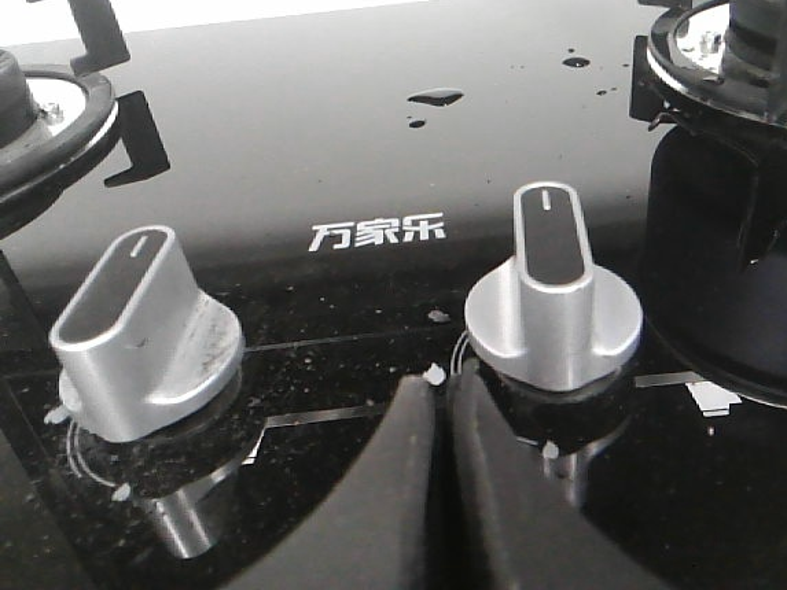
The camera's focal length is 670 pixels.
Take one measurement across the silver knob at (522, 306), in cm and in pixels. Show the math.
Real size ~ 3.3 cm
Edges: (470, 337), (595, 265)
Size in pixels = sqrt((595 - 470)**2 + (337 - 265)**2) = 144 px
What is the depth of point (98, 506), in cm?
15.4
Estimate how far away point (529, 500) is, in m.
0.077
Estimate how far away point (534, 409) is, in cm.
16.0
